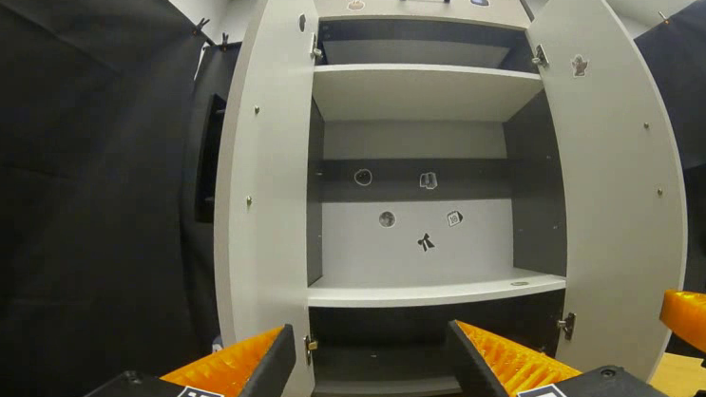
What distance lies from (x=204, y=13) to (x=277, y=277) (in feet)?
7.12

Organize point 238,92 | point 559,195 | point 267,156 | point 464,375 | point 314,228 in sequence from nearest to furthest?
point 464,375 < point 238,92 < point 267,156 < point 559,195 < point 314,228

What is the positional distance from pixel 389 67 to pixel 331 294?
0.50m

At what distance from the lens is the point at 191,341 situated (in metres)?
0.85

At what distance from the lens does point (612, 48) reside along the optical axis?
28.5cm

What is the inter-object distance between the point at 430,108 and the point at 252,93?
0.52 m

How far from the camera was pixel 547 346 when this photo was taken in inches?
18.38

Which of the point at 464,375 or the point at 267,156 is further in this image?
the point at 267,156

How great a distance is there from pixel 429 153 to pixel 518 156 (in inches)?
9.11

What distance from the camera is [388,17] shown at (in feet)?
2.06

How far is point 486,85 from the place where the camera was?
56.8cm

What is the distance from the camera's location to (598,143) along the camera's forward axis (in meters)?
0.37

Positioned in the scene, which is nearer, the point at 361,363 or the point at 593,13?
the point at 593,13

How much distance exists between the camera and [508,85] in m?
0.56

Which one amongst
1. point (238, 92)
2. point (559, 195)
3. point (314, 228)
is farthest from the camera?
point (314, 228)

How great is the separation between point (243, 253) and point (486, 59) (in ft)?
2.78

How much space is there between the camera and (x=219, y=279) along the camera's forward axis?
23.9 centimetres

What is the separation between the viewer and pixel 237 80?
279mm

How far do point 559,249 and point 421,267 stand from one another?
34.3 cm

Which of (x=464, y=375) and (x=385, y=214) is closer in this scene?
(x=464, y=375)

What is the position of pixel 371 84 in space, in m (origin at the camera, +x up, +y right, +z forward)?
(0.275, 0.035, 0.602)

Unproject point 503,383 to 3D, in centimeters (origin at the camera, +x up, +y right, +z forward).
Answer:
(-7.4, 5.1, 7.8)

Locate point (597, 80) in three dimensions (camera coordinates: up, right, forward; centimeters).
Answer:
(22.3, 39.7, 34.3)
